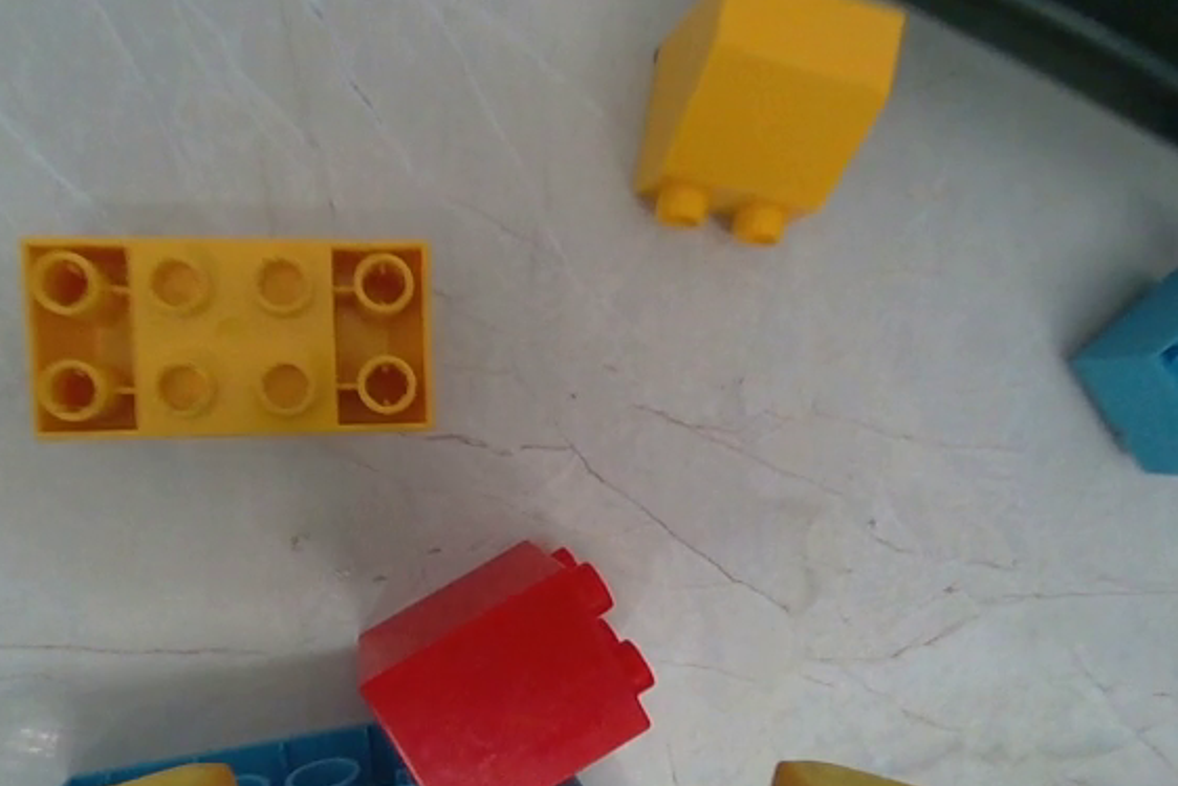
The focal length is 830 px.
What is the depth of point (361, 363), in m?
0.139
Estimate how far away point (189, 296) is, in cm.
13.0
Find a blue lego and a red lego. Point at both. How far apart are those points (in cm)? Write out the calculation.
Blue lego: pixel (1124, 367), depth ≈ 16.5 cm
Red lego: pixel (499, 684), depth ≈ 13.2 cm
Gap in the image plane ≈ 13.8 cm
Depth gap = 16.5 - 13.2 = 3.3 cm
Straight-line distance = sqrt(gap in the image plane^2 + depth gap^2) = sqrt(13.8^2 + 3.3^2) = 14.2 cm
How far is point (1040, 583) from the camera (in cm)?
18.4
